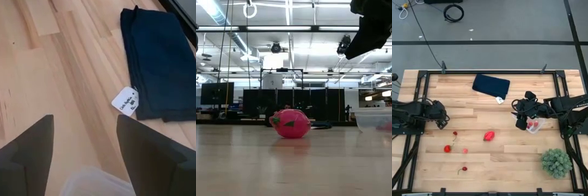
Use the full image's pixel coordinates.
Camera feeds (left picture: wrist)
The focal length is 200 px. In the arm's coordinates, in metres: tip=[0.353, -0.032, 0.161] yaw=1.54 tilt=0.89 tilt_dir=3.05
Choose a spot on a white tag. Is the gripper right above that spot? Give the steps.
White tag: at (125, 100)
Spot straight below the gripper: (67, 168)
Error right in the picture ≈ 0.091 m
Error up in the picture ≈ 0.103 m
Picture right, in the arm's axes = (cos(yaw), sin(yaw)) = (cos(1.54), sin(1.54)) = (0.031, 1.000)
Picture up, in the arm's axes = (-sin(yaw), cos(yaw)) = (-1.000, 0.031)
Move = error right × picture right + error up × picture up = 0.091 × (0.031, 1.000) + 0.103 × (-1.000, 0.031) = (-0.100, 0.094) m
Target = tip + move = (0.353, -0.032) + (-0.100, 0.094) = (0.253, 0.062) m
Length of the move = √((-0.100)² + 0.094²) = 0.137 m
Lined up (within 0.02 m)? 0.137 ≥ 0.02, so no
